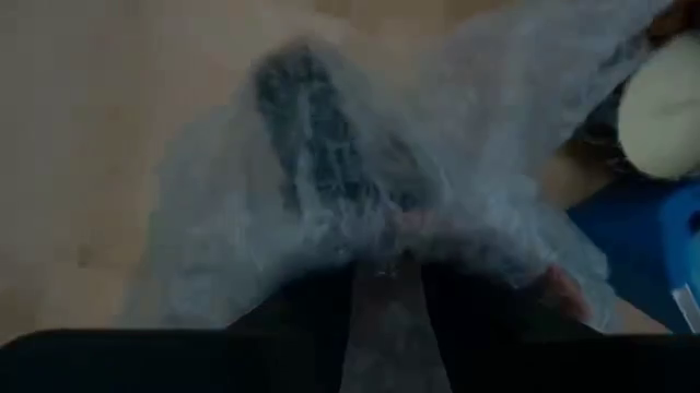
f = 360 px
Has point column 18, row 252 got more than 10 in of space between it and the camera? no
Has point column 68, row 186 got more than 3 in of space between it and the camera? yes
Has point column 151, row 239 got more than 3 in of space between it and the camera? yes
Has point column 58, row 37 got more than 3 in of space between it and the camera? yes
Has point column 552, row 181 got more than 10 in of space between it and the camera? no
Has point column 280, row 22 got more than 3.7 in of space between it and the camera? yes
